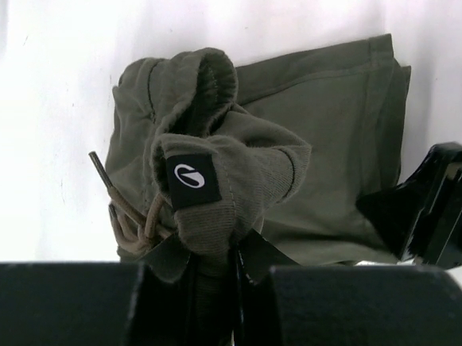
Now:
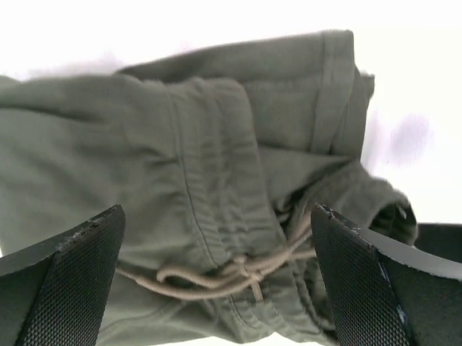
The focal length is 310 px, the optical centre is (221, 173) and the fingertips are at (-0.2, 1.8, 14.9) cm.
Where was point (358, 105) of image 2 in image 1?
[399, 84]
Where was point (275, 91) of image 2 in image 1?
[337, 76]
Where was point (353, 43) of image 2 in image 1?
[391, 41]
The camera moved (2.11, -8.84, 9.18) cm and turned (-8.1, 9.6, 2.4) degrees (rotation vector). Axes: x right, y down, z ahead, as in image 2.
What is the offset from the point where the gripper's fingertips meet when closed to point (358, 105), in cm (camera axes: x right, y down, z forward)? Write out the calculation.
Same point in image 1: (399, 84)
Lens distortion: small
Corrected for the turn = (399, 84) rotated by (8.1, -9.6, -2.4) degrees = (338, 37)
Disparity in y = 37 - 105 = -68 px
Pixels from centre = 37 - 173 = -136 px
Depth = (focal length * move down - pixels from centre * move ahead) / disparity = (310 * (-8.84) - (-136) * 9.18) / (-68) = (-2740.4 - (-1248.48)) / (-68) = -1491.92 / (-68) = 21.9 cm
Right of the camera = (x - centre x) * depth / focal length = (358 - 221) * 21.9 / 310 = 9.7 cm
Down from the camera = (y - centre y) * depth / focal length = (105 - 173) * 21.9 / 310 = -4.8 cm
From the fingertips = (right, down, depth) - fingertips = (9.7, -4.8, 21.9) - (-0.2, 1.8, 14.9) = (9.9, -6.6, 7.0) cm
Would the fingertips close on that exact spot? no
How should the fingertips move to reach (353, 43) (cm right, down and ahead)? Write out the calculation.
Same point in image 1: (391, 41)
Lens distortion: small
Corrected for the turn = (391, 41) rotated by (8.1, -9.6, -2.4) degrees = (332, -8)
Disparity in y = -8 - 43 = -51 px
Pixels from centre = -8 - 173 = -181 px
Depth = (focal length * move down - pixels from centre * move ahead) / disparity = (310 * (-8.84) - (-181) * 9.18) / (-51) = (-2740.4 - (-1661.58)) / (-51) = -1078.82 / (-51) = 21.2 cm
Right of the camera: about 9.1 cm
Down from the camera: about -9.1 cm
From the fingertips = (right, down, depth) - fingertips = (9.1, -9.1, 21.2) - (-0.2, 1.8, 14.9) = (9.3, -10.9, 6.3) cm
Would the fingertips close on that exact spot? no
